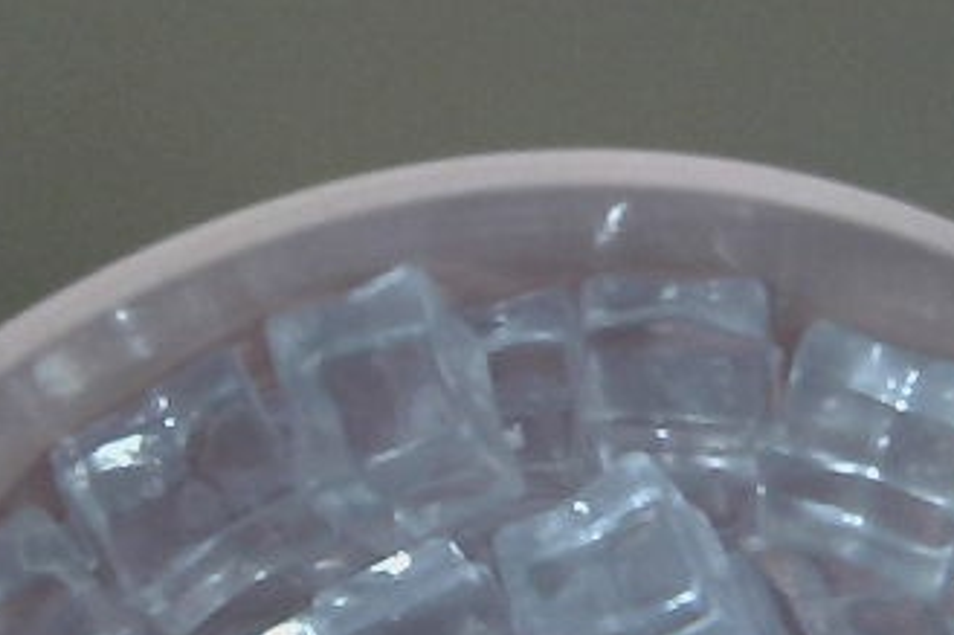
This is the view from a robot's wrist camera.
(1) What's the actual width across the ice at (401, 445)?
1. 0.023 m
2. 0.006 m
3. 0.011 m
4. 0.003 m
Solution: 1. 0.023 m
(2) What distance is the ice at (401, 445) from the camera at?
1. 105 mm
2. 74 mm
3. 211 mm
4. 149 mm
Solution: 4. 149 mm
